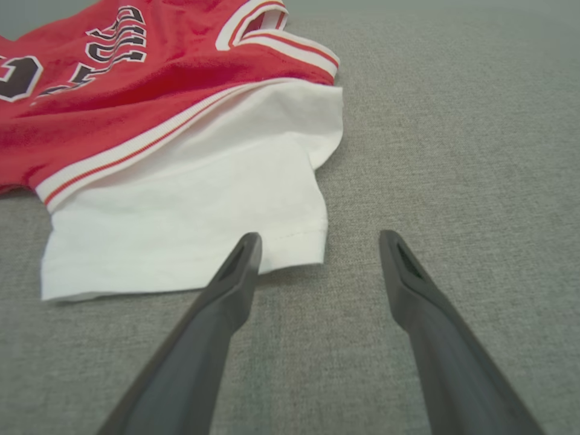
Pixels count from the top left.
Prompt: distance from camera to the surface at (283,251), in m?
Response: Somewhere near 0.117m.

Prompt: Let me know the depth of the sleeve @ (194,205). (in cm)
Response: It's about 14.0cm away.

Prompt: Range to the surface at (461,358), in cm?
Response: It's about 6.1cm away.

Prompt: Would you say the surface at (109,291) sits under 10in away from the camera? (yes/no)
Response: Yes.

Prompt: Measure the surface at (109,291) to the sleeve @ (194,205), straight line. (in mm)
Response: 48mm or so.

